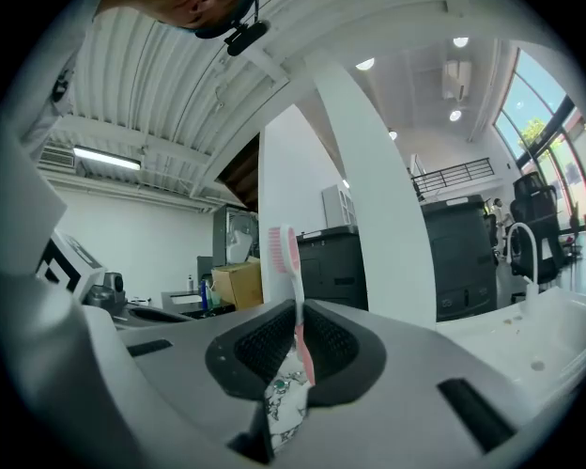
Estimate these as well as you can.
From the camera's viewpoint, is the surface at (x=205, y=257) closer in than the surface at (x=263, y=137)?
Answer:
nope
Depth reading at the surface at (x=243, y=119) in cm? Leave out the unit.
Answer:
127
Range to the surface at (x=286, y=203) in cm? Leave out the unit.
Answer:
140
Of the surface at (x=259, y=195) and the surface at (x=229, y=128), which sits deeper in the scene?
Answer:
surface at (x=229, y=128)
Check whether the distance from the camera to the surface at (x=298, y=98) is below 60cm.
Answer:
nope
